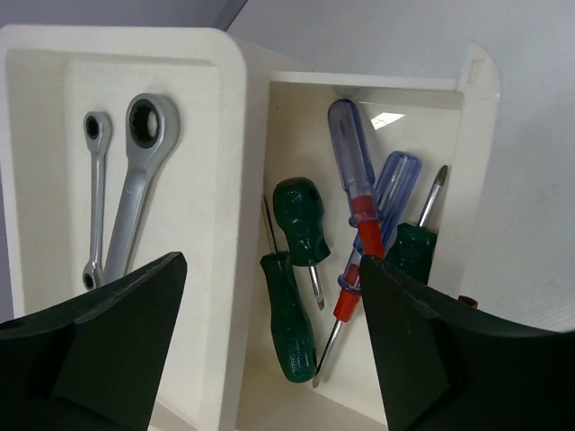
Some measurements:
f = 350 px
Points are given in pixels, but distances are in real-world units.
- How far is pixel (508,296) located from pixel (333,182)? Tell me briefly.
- 23.5 centimetres or so.
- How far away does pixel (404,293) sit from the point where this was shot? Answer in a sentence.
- It's 9.7 centimetres away.
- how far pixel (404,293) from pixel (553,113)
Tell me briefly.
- Around 30.4 centimetres, point to point.
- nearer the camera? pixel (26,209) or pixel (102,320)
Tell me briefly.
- Should be pixel (102,320).
